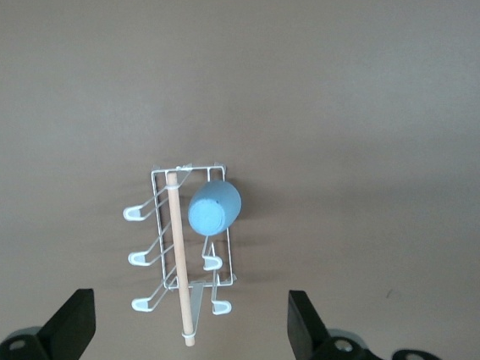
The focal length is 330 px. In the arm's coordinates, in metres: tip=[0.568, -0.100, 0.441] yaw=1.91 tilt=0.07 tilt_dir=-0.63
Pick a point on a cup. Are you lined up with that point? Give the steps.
Cup: pixel (213, 207)
Spot straight below the gripper: (217, 204)
Error right in the picture ≈ -0.005 m
Error up in the picture ≈ -0.005 m
Picture right, in the arm's axes = (cos(yaw), sin(yaw)) = (cos(1.91), sin(1.91)) = (-0.333, 0.943)
Picture up, in the arm's axes = (-sin(yaw), cos(yaw)) = (-0.943, -0.333)
Move = error right · picture right + error up · picture up = -0.005 · (-0.333, 0.943) + (-0.005) · (-0.943, -0.333) = (0.006, -0.003) m
Goal = tip + move = (0.568, -0.100) + (0.006, -0.003) = (0.574, -0.103) m
Length of the move = √(0.006² + (-0.003)²) = 0.007 m
Lined up (within 0.02 m)? 0.007 < 0.02, so yes
